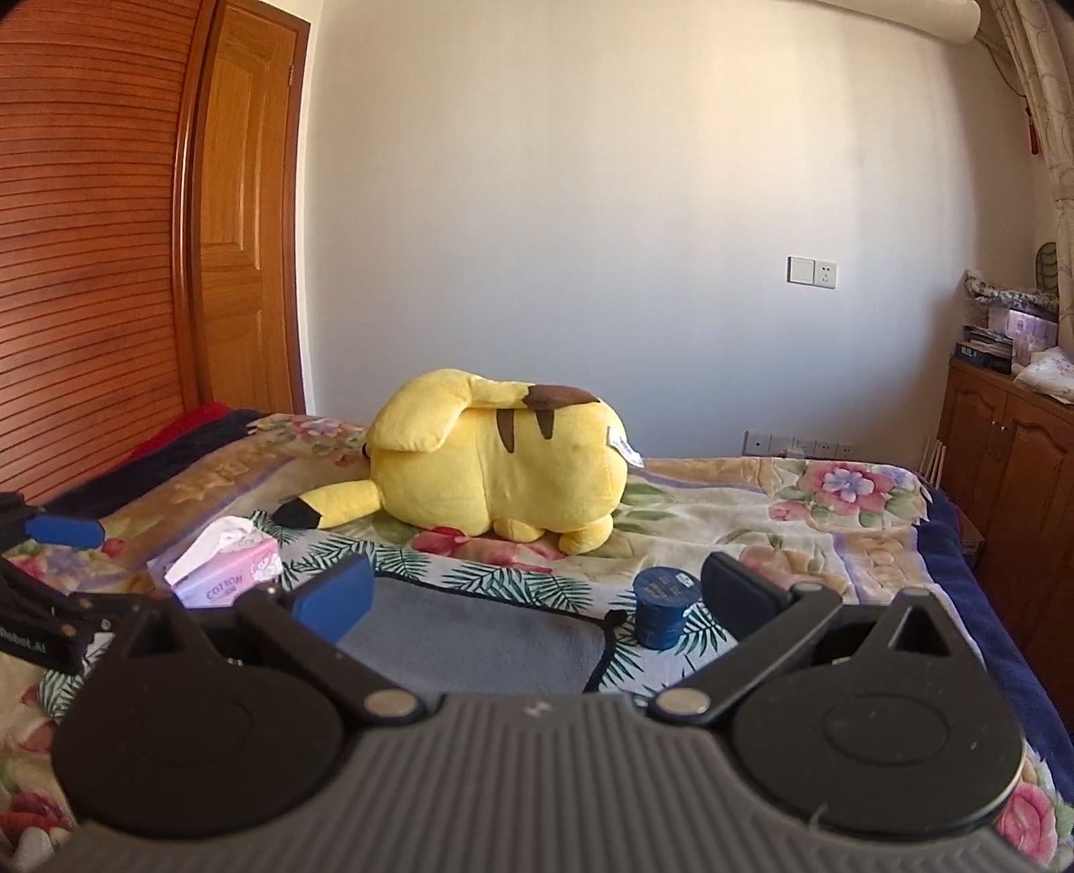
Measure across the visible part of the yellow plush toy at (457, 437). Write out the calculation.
Real size ≈ 21.8 cm
Endpoints: (449, 526), (464, 372)
Apparent size = √((464 − 449)² + (526 − 372)²) = 155 px
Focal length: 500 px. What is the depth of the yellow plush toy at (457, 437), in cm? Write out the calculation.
Depth = focal length × real size / apparent size = 500 × 21.8 / 155 = 70.3 cm
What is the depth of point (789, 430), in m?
1.51
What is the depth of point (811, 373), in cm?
143.1
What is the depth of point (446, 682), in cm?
38.6
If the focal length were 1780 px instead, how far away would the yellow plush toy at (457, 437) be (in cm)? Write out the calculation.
Depth = focal length × real size / apparent size = 1780 × 21.8 / 155 = 250.3 cm
